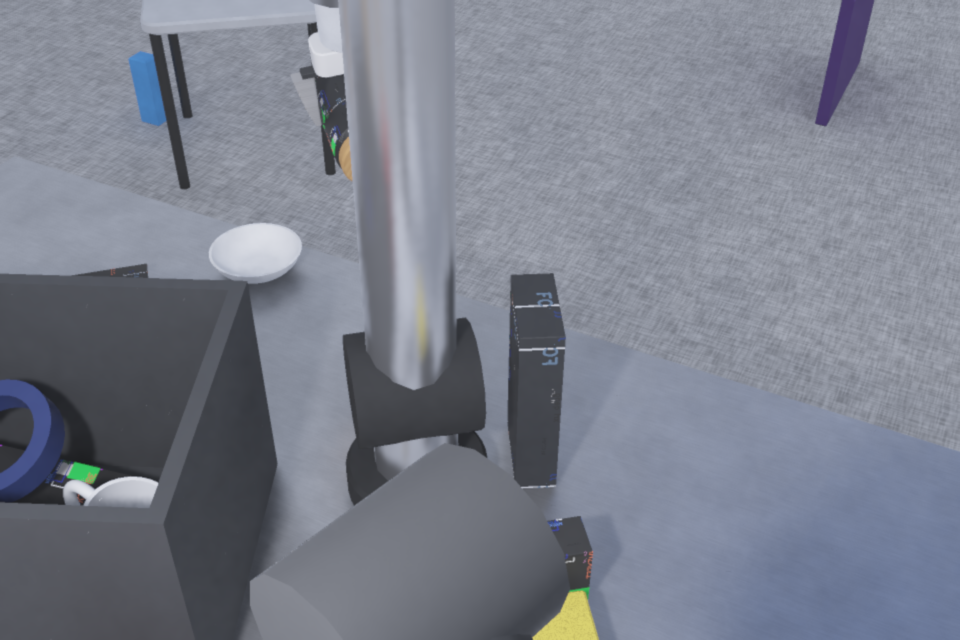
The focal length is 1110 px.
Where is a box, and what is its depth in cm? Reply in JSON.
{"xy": [535, 379], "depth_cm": 94.7}
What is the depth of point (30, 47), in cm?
353.2
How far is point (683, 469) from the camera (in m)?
1.054
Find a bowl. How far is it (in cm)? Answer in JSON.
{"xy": [255, 252], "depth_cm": 131.8}
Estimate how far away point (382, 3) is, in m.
0.686
